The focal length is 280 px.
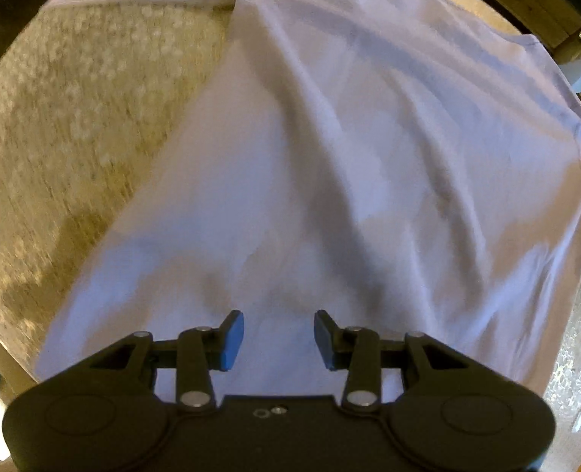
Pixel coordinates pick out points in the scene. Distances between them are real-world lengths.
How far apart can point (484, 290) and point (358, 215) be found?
0.111 meters

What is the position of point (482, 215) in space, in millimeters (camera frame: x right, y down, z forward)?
(140, -16, 173)

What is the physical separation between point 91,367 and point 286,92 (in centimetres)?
17.0

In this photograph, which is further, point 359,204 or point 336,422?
point 359,204

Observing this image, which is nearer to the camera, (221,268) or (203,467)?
(203,467)

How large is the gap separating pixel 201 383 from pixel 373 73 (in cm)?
20.7

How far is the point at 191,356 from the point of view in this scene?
7.3 centimetres

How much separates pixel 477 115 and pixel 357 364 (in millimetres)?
220

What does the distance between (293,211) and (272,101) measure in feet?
0.231

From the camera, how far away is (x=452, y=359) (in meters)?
0.070

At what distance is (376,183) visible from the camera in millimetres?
163

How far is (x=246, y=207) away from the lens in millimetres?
156

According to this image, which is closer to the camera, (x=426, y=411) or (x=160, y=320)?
(x=426, y=411)

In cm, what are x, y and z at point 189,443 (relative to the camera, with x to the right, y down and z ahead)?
(-1.8, 3.8, 3.9)

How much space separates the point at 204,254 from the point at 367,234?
3.57 inches

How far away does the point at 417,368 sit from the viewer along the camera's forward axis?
65 mm

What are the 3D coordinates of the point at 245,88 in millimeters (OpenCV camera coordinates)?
(-28, -95, 164)

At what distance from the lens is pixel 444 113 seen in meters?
0.178

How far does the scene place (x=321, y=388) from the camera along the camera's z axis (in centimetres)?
14.6

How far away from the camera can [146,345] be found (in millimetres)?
75

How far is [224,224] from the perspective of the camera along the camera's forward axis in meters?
0.153
